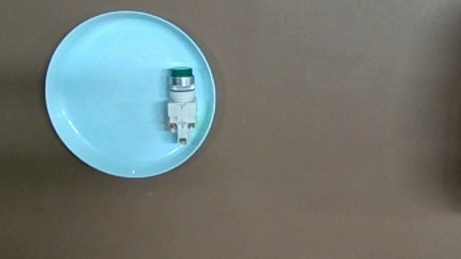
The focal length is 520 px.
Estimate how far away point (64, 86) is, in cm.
57.1
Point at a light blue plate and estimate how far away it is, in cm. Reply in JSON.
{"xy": [108, 71], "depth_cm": 57.1}
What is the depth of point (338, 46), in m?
0.57
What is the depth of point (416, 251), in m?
0.63
